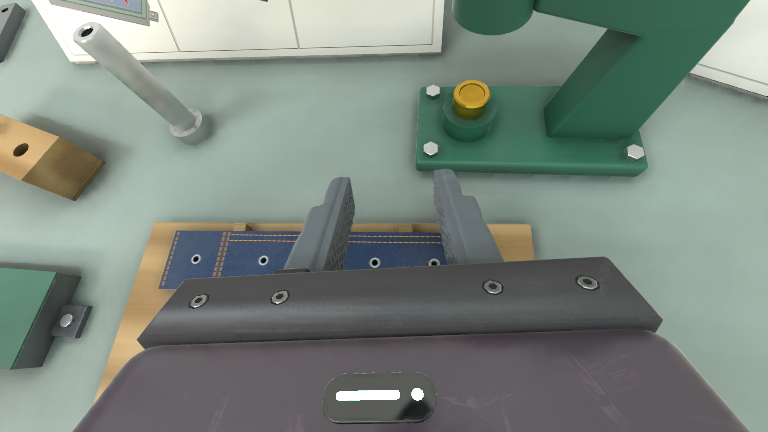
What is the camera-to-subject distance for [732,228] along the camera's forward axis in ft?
0.695

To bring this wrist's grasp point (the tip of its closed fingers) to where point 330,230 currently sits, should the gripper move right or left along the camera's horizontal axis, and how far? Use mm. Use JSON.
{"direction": "left", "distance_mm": 26}

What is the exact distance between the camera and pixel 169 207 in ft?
0.879

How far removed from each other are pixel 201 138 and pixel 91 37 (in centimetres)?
10.2

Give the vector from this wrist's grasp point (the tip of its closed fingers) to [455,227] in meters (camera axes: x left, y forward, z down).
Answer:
(-0.022, -0.051, 0.018)

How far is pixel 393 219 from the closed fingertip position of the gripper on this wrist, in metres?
0.080

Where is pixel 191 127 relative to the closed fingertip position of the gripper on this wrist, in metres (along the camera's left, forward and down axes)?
(0.183, 0.117, -0.068)

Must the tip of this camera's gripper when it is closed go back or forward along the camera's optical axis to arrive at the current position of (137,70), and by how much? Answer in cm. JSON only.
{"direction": "forward", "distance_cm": 6.1}

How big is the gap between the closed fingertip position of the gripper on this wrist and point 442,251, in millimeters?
66

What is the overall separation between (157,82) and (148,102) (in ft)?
0.059

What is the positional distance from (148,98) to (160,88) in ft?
0.040

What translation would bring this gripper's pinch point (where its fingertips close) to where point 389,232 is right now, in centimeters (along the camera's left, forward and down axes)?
(0.1, 5.0, 2.6)

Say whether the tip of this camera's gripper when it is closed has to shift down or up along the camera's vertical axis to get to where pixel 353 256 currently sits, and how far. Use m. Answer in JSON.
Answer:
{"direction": "down", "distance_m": 0.042}

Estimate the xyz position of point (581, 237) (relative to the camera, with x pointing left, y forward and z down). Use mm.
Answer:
(-144, 221, 16)

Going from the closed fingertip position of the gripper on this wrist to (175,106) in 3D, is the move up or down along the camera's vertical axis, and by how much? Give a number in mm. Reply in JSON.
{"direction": "up", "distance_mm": 80}

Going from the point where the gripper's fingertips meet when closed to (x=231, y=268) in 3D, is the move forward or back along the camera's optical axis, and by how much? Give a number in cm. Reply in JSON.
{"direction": "forward", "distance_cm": 5.3}

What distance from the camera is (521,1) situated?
0.140m

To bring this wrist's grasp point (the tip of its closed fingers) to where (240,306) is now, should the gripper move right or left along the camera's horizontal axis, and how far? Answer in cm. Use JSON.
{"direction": "left", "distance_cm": 3.9}

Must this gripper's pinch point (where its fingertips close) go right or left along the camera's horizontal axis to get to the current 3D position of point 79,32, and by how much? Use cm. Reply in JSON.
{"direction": "left", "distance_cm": 20.5}

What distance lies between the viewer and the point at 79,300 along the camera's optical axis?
0.244m
